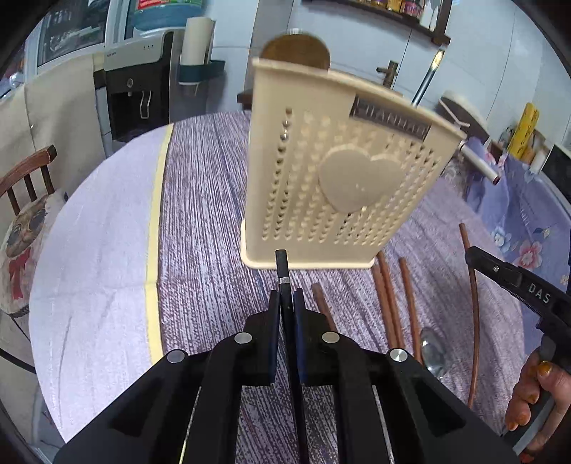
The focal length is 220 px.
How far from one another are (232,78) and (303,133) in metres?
0.80

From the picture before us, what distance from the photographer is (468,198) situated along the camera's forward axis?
1.899 feet

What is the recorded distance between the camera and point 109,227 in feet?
0.58

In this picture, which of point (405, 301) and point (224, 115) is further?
point (224, 115)

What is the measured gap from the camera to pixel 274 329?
0.280 ft

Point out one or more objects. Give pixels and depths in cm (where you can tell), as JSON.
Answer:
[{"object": "metal spoon", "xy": [433, 353], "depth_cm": 15.1}, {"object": "cream perforated utensil holder", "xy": [339, 171], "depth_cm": 11.6}, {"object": "wooden chair", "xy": [28, 186]}, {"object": "black chopstick", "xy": [282, 268], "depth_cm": 13.8}]

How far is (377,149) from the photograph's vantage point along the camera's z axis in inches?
4.19

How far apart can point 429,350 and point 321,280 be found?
12.8cm

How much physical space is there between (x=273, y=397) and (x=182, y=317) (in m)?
0.09

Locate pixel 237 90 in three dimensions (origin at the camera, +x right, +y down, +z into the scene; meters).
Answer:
(-0.183, -0.566, 0.673)

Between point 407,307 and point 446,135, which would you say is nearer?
point 446,135

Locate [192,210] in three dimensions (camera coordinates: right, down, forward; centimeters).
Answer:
(-9.9, -3.0, 21.4)

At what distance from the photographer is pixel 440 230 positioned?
11.28 inches

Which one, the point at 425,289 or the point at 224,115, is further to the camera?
the point at 224,115

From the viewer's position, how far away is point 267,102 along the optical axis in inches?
3.30

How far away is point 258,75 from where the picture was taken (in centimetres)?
7.4

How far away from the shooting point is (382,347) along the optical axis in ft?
0.50

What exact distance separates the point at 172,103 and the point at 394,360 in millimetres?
788
